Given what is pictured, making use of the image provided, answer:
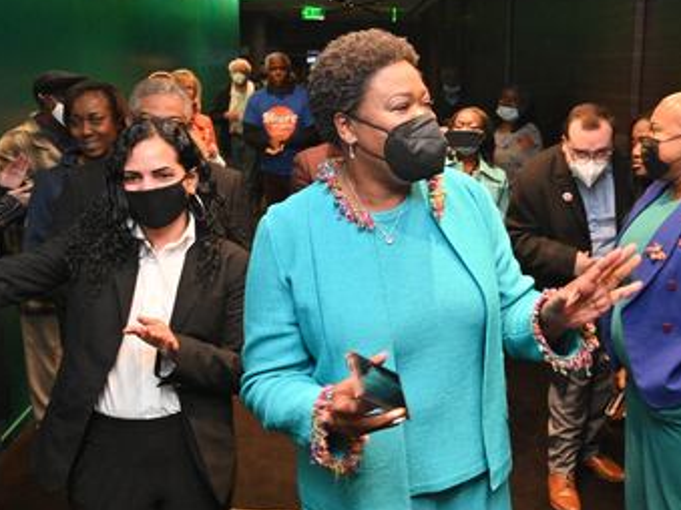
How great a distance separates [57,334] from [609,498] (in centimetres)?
249

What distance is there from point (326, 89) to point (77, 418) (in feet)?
3.30

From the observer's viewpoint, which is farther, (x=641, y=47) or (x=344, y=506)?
(x=641, y=47)

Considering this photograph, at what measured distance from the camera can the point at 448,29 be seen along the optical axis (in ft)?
42.0

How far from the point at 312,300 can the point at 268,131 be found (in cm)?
434

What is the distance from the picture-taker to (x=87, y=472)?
2.17m

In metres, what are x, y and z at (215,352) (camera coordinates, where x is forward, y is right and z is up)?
(2.11, -0.29, -0.23)

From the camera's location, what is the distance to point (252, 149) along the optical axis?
22.6ft

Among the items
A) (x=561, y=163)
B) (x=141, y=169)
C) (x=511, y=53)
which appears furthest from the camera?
(x=511, y=53)

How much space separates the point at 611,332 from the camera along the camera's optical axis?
8.95 feet

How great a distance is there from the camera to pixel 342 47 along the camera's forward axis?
1.70 metres

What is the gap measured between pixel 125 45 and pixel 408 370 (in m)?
6.67

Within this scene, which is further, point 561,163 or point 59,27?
point 59,27

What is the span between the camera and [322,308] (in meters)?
1.61

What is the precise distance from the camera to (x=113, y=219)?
223 centimetres

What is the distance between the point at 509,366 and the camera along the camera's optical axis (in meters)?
5.74

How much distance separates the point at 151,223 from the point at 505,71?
6.82m

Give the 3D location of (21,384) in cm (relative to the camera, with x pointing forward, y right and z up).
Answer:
(489, -168, -69)

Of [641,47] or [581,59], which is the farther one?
[581,59]

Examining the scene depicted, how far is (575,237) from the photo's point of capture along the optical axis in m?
3.69

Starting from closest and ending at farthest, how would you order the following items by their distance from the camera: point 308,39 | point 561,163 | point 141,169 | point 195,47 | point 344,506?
point 344,506, point 141,169, point 561,163, point 195,47, point 308,39

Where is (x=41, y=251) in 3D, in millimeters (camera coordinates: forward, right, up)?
(2299, -739, 7)

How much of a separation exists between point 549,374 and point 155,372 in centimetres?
356
